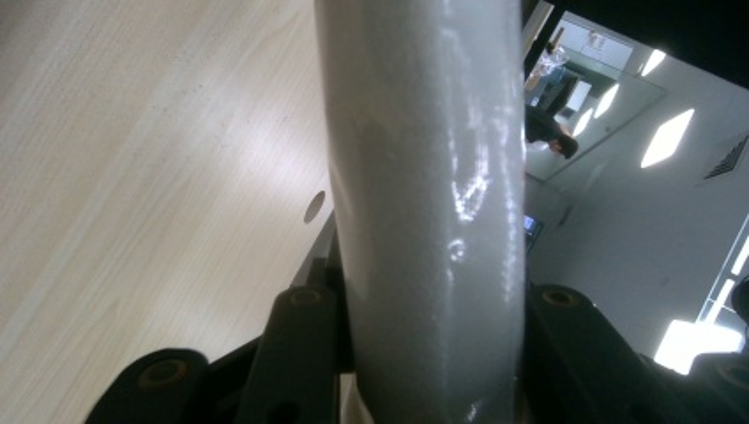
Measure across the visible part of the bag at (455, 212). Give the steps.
Physical size ≈ 3.1 cm
Edge pixels: (336, 212), (522, 212)
Size in the image = 522 − 336 = 186 px
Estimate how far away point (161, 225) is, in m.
0.254
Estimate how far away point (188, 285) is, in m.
0.322
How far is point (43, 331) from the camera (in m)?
0.208
